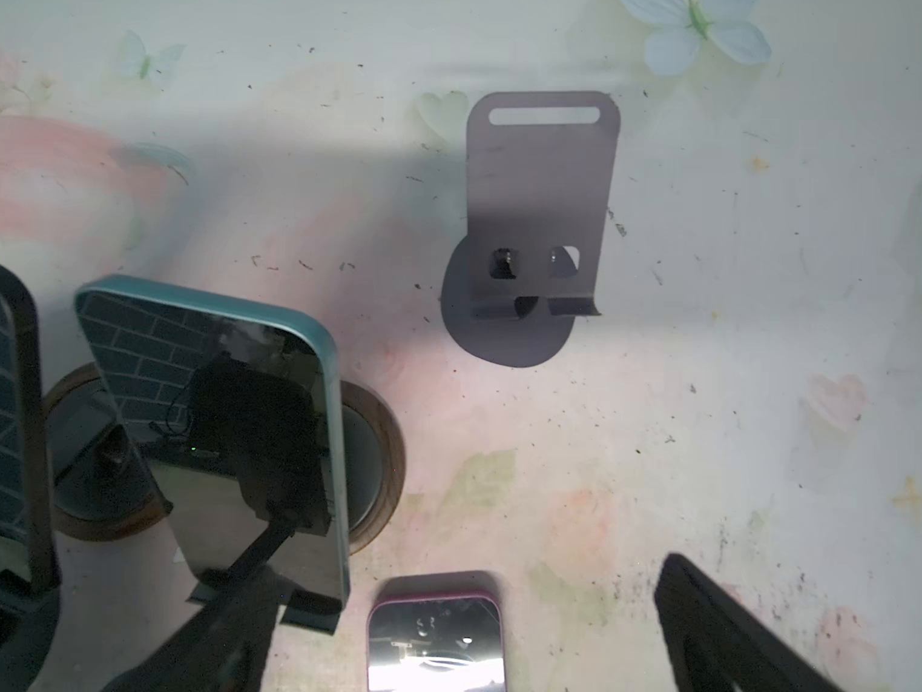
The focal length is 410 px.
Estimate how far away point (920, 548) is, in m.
0.240
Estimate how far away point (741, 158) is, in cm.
27.2
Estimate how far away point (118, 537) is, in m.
0.227
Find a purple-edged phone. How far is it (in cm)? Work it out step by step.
Position in the image: (432, 637)
Opposite edges: (367, 641), (502, 641)
Span in pixels = 502 - 367 = 135 px
Real span ≈ 7.1 cm
Distance = focal length * real span / span in pixels = 410 * 7.1 / 135 = 21.6 cm
